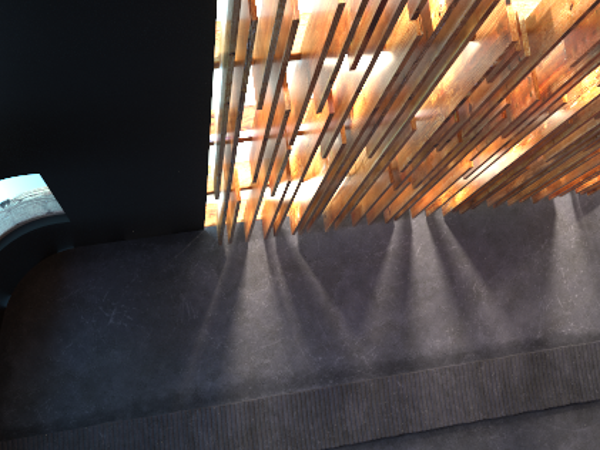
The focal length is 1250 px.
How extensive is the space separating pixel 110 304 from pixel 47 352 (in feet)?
1.83

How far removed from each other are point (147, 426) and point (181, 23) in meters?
5.90

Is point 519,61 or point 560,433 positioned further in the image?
point 560,433

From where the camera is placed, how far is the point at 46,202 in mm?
8414

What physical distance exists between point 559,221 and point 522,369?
4.07 feet

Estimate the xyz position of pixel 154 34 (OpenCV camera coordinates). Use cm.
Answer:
(-52, -68, 454)

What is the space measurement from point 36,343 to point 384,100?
16.2ft

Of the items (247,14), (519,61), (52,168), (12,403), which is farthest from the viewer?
(12,403)

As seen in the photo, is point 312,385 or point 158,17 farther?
point 312,385

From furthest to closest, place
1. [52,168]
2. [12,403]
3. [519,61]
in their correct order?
1. [12,403]
2. [52,168]
3. [519,61]

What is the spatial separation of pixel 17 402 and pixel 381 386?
269 cm

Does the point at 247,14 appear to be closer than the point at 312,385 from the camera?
Yes

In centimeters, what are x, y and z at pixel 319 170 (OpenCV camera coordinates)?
(12, -33, 758)

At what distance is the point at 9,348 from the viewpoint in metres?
9.91

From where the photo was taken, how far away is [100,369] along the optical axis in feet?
32.6

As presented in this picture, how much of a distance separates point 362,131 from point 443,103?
0.43 metres

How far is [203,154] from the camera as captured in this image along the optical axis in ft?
22.6

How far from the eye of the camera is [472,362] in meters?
10.1

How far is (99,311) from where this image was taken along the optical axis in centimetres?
999

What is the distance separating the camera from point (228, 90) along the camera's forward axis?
5015 mm

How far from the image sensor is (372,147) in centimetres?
682

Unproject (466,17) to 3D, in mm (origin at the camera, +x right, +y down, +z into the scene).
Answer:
(593, -735, 4412)

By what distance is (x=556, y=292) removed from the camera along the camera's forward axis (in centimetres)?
1027
